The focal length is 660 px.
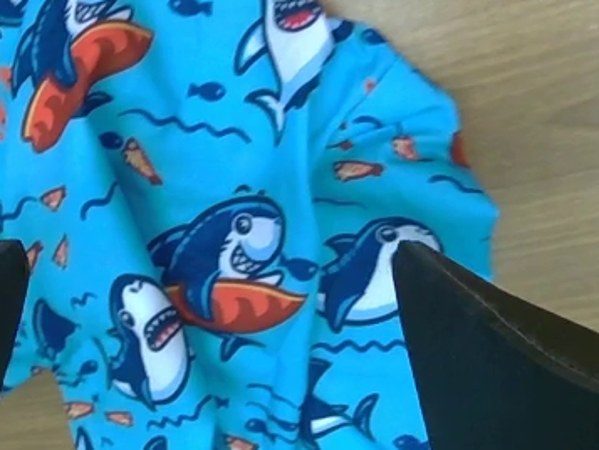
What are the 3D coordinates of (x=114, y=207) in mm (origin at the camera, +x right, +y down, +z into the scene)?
(-74, -7, 259)

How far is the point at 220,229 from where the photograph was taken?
289 mm

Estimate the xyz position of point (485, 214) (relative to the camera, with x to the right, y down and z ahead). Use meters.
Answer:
(0.071, -0.005, 0.260)

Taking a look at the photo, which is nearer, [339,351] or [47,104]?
[47,104]

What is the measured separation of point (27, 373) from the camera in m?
0.341

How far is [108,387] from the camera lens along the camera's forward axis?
32.2cm

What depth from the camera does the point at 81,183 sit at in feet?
0.837

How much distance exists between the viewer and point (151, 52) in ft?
0.879

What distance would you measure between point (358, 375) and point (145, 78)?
0.164 meters

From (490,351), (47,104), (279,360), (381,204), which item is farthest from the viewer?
(279,360)

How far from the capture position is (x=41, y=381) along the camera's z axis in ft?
1.225

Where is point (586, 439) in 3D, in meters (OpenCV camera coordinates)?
(0.030, 0.022, 0.074)

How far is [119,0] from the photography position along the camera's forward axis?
10.15 inches

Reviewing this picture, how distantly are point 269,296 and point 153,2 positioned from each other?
0.133 metres

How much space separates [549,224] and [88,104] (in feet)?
0.675

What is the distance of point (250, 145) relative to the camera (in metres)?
0.279

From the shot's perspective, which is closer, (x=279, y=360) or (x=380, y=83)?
(x=380, y=83)

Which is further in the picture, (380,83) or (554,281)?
(554,281)

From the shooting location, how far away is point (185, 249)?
0.960 feet

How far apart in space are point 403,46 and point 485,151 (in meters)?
0.059

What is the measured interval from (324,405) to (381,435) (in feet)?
0.096

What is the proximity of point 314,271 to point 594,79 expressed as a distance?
0.468 feet

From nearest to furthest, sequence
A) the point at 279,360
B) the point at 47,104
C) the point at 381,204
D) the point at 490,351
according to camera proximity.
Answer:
the point at 490,351, the point at 47,104, the point at 381,204, the point at 279,360
